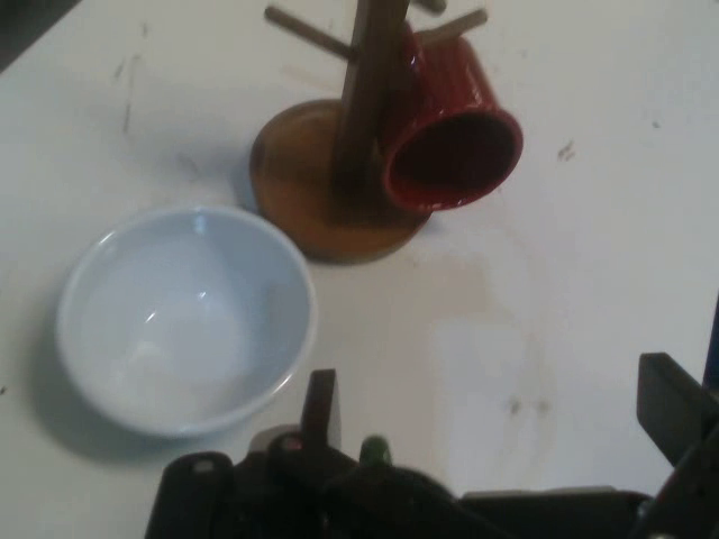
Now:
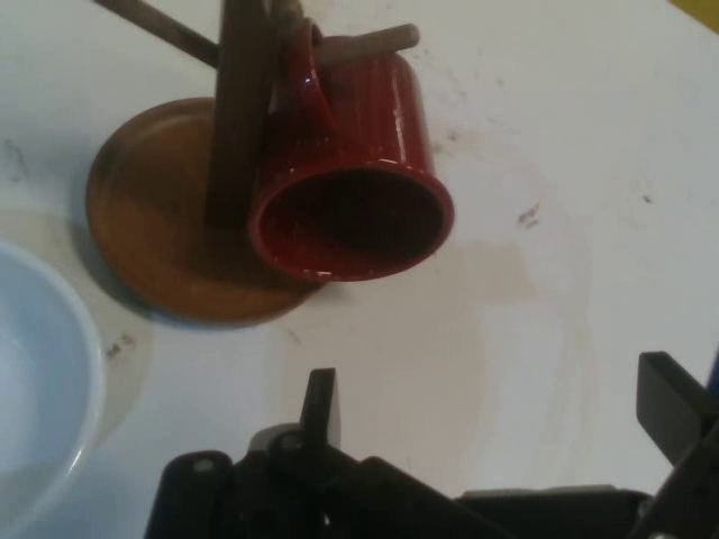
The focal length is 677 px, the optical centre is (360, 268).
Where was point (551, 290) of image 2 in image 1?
[594, 202]
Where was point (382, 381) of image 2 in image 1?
[483, 282]
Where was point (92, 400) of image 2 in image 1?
[310, 296]
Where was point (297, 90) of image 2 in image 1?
[408, 67]
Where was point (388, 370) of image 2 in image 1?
[485, 274]
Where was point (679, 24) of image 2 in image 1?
out of view
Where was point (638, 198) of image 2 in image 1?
[648, 124]
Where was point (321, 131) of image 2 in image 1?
[428, 94]
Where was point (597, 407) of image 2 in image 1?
[647, 280]
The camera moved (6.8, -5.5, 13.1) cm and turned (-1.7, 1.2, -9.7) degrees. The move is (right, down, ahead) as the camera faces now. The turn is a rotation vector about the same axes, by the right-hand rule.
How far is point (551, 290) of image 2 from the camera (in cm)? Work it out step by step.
Match in image 1: (594, 202)
Lens distortion: small
Without the rotation = (594, 202) rotated by (1.7, -1.2, 9.7) degrees = (588, 221)
Shift in y = 221 - 290 = -69 px
Pixels from centre = 221 - 268 = -47 px
Depth = (focal length × move down - pixels from centre × move ahead) / shift = (677 × (-5.5) - (-47) × 13.1) / (-69) = (-3723.5 - (-615.7)) / (-69) = -3107.8 / (-69) = 45.0 cm
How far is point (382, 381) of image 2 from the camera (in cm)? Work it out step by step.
Match in image 1: (483, 282)
Lens distortion: small
Without the rotation = (483, 282) rotated by (1.7, -1.2, 9.7) degrees = (466, 281)
Shift in y = 281 - 381 = -100 px
Pixels from centre = 281 - 268 = 13 px
Depth = (focal length × move down - pixels from centre × move ahead) / shift = (677 × (-5.5) - 13 × 13.1) / (-100) = (-3723.5 - 170.3) / (-100) = -3893.8 / (-100) = 38.9 cm
